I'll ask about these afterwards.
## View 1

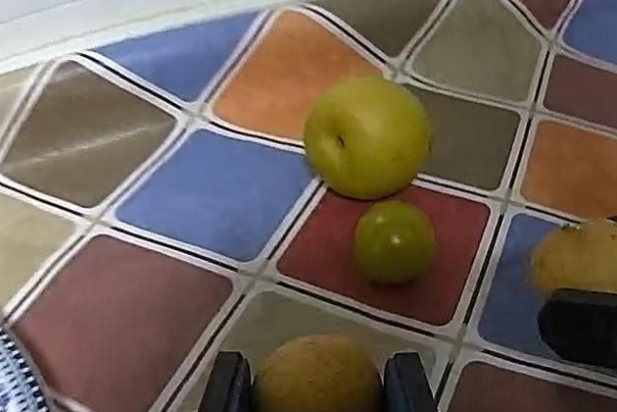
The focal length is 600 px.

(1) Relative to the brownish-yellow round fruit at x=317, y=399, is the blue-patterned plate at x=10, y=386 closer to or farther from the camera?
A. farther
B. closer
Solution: A
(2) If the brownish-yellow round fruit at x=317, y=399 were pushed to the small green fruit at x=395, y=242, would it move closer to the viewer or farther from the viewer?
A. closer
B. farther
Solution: B
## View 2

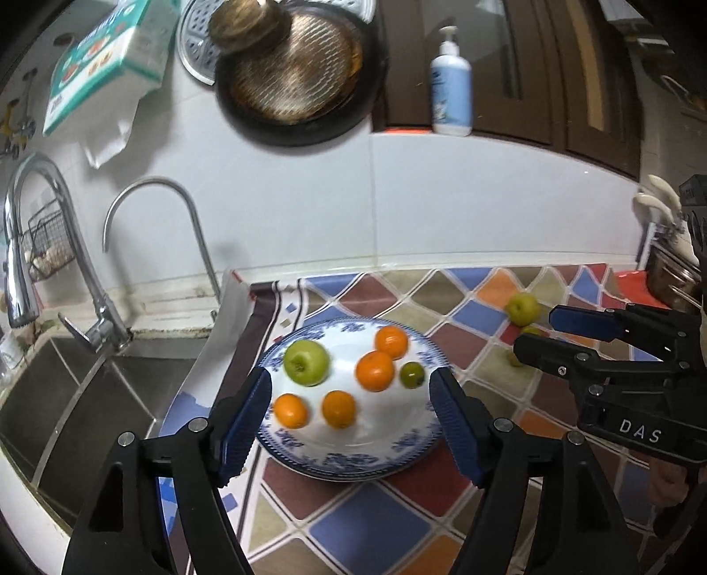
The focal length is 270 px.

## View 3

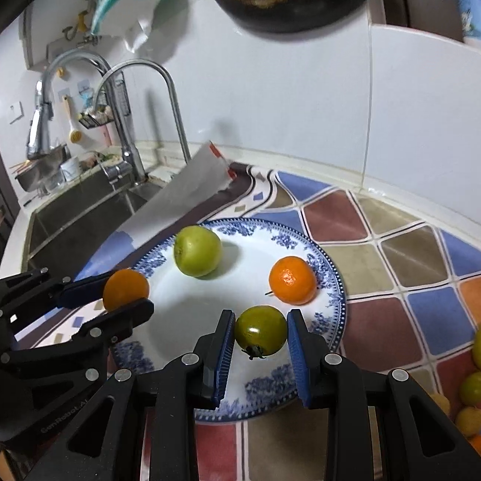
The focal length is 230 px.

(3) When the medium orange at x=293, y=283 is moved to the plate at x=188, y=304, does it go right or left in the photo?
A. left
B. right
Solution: A
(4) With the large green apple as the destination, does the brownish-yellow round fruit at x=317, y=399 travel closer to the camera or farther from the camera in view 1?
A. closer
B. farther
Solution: B
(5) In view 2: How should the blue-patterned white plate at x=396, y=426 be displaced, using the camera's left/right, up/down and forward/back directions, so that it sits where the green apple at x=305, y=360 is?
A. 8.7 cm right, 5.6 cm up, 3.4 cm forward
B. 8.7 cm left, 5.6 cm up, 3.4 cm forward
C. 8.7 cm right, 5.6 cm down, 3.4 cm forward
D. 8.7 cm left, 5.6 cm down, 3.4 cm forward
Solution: B
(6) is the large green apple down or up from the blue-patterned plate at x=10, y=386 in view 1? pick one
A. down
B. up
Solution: B
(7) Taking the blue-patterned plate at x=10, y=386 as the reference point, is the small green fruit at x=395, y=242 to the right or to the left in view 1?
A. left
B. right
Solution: B
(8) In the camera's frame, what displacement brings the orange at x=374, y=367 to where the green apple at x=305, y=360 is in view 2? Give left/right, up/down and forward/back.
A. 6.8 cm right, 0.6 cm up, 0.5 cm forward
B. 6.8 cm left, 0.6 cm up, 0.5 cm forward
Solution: B
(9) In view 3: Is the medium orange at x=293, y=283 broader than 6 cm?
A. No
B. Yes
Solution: A
